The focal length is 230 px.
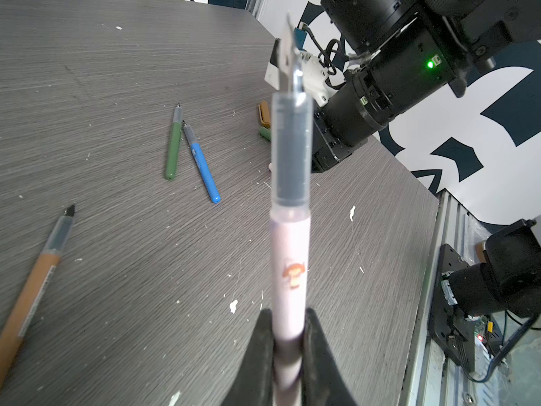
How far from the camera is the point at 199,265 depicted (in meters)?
0.229

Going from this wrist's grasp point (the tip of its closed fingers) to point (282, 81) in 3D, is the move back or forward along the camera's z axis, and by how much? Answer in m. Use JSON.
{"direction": "back", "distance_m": 0.049}

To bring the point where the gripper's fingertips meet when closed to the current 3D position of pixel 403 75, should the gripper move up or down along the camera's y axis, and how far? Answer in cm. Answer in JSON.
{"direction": "up", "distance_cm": 14.5}

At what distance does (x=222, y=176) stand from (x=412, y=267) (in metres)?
0.331

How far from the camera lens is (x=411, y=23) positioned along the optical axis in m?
0.164

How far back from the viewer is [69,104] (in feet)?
0.850

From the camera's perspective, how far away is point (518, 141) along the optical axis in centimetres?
45.0

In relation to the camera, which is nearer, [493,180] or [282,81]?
[282,81]

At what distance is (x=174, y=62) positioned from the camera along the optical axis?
378 mm

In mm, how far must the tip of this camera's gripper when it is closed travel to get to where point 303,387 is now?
24

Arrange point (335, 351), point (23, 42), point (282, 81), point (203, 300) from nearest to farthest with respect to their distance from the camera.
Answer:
point (282, 81), point (203, 300), point (335, 351), point (23, 42)

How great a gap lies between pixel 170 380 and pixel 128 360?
0.033 metres

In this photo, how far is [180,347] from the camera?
7.49 inches

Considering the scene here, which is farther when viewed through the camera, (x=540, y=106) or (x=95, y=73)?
(x=540, y=106)

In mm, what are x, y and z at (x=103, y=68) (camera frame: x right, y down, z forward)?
(-221, -167, 307)

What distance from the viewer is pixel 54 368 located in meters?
0.159

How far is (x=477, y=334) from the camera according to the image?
13.18 inches

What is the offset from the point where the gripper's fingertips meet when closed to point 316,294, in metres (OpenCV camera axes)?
(0.049, 0.052, 0.169)

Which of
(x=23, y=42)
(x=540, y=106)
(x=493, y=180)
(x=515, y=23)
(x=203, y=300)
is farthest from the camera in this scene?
(x=493, y=180)

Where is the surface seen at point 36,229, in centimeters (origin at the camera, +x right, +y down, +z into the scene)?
(-18.6, 1.9, 19.2)

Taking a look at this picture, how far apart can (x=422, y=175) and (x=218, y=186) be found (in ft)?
1.879

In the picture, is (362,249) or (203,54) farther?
(203,54)

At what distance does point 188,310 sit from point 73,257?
0.099 meters

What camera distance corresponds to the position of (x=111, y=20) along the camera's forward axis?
365mm

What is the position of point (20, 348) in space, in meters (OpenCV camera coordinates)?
(-0.159, 0.087, 0.158)

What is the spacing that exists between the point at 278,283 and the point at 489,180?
0.692 meters
